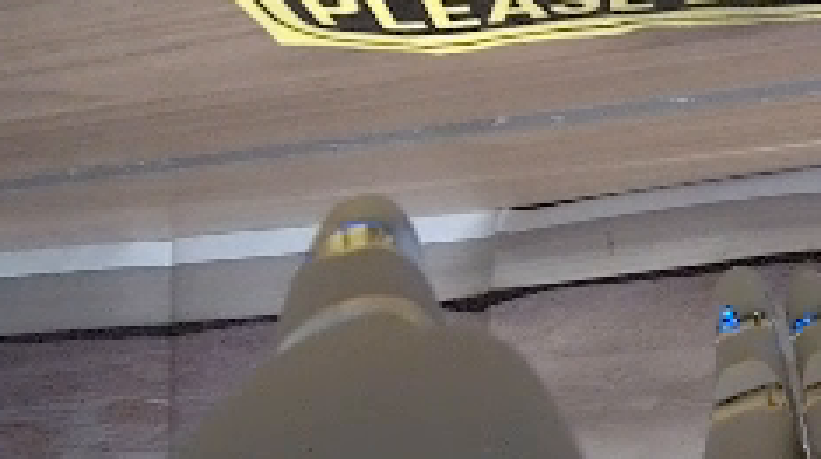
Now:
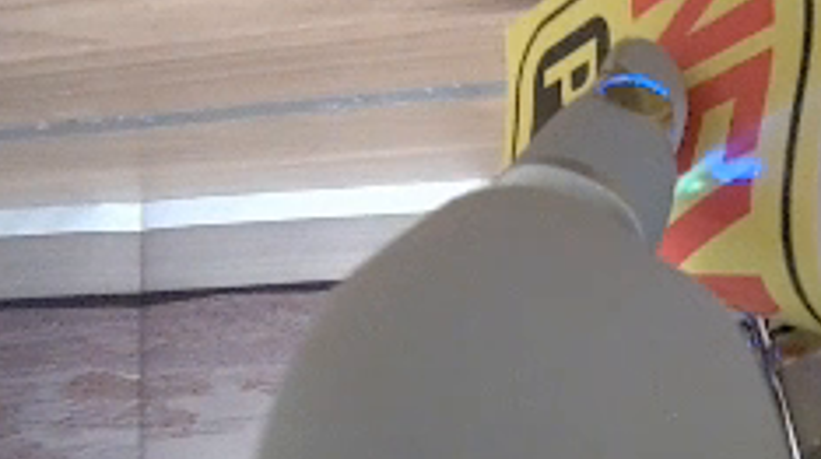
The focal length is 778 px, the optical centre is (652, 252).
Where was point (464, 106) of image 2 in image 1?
[454, 143]
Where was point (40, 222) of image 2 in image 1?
[80, 259]
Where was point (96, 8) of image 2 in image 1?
[107, 68]
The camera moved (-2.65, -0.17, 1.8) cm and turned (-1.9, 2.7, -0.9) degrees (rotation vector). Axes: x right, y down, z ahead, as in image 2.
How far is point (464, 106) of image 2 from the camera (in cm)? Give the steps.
Same point in image 1: (454, 143)
Lens distortion: small, but non-square pixels can throw off triangulation
Depth ≈ 31.9 cm
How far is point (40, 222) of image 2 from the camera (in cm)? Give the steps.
Same point in image 1: (80, 259)
Lens distortion: small
With the camera's turn undone = (80, 259) rotated by (1.9, -2.7, 0.9) degrees = (21, 223)
Parallax in x = 21 - 40 = -19 px
Pixels from centre = 21 - 652 = -631 px
Depth = (focal length * move right - pixels from centre * move ahead) / parallax = (778 * (-2.65) - (-631) * 1.8) / (-19) = (-2061.7 - (-1135.8)) / (-19) = -925.9 / (-19) = 48.7 cm
